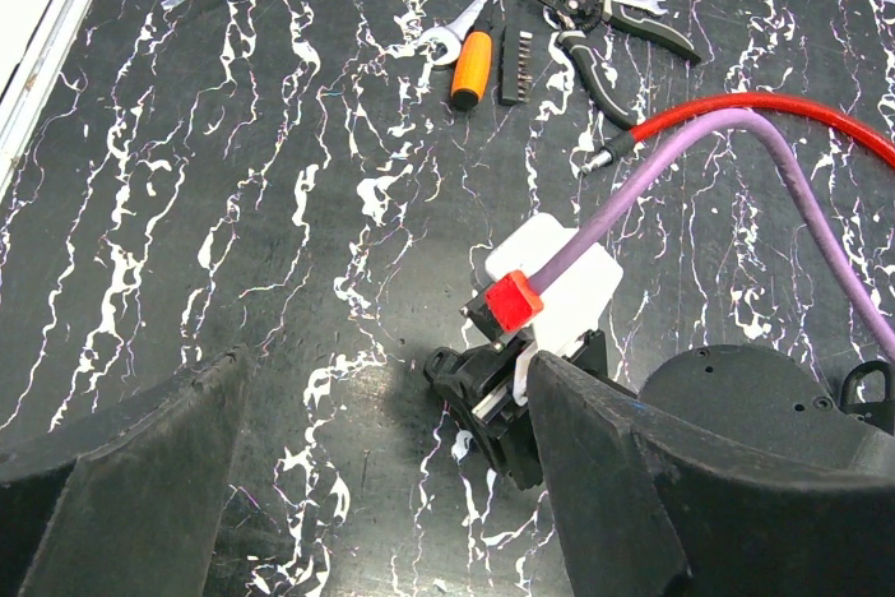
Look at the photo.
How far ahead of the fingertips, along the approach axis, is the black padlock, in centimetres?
~9.7 centimetres.
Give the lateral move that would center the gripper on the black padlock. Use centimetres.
34.4 centimetres right.
